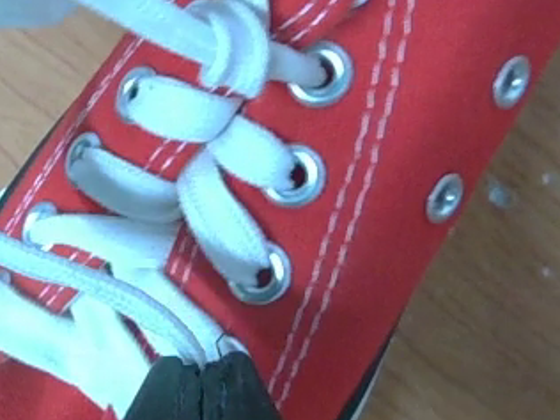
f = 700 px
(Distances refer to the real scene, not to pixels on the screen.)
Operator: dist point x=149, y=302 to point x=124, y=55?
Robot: Around 44 mm
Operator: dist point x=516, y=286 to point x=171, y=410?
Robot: Around 89 mm
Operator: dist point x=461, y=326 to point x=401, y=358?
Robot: Around 14 mm
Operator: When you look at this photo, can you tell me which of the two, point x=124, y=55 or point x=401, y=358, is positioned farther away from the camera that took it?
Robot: Point x=401, y=358
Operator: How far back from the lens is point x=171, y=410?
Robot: Around 78 mm
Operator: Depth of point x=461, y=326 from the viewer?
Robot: Around 147 mm
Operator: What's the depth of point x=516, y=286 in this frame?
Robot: Around 145 mm
